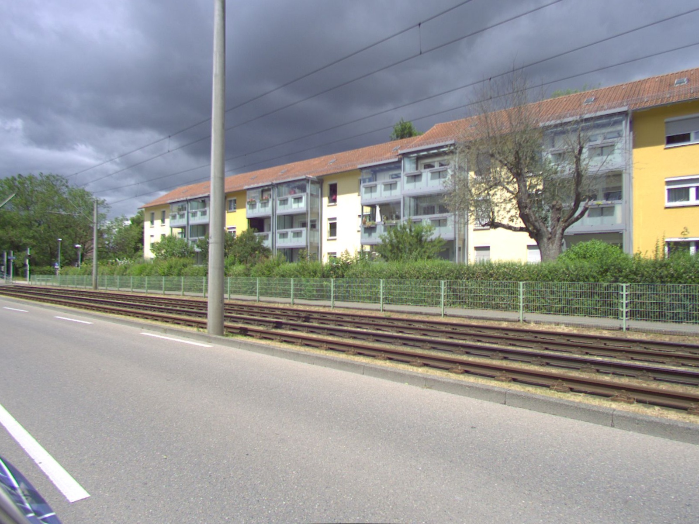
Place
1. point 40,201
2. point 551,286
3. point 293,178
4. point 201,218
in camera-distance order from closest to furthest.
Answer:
point 551,286 < point 293,178 < point 201,218 < point 40,201

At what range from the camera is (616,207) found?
61.4 feet

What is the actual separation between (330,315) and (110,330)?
6.91 metres

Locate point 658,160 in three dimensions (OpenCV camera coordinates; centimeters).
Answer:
(1382, -441, 1929)

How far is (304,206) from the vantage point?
32893mm

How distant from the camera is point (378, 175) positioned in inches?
1215

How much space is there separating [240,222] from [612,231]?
102 feet

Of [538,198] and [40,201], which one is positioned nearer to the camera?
[538,198]

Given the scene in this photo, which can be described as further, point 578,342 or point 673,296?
point 673,296

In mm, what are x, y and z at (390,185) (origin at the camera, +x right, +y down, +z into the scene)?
(2657, -4820, 28180)

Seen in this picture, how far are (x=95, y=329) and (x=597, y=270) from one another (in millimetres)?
13850

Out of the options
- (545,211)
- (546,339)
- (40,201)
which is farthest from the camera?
(40,201)

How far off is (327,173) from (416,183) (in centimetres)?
1014

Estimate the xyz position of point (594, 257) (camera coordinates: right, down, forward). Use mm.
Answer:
(7909, -147, 13932)

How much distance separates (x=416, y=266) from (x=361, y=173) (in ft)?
52.7

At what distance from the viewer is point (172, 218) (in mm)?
45029

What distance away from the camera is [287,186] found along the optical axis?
35.9 metres

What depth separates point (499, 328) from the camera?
11.1 meters

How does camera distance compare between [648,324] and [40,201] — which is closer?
[648,324]

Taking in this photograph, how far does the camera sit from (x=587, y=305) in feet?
43.1

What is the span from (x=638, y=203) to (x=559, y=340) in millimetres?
14815

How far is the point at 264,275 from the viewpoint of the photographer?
78.5 ft

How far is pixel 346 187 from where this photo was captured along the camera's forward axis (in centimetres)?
3272
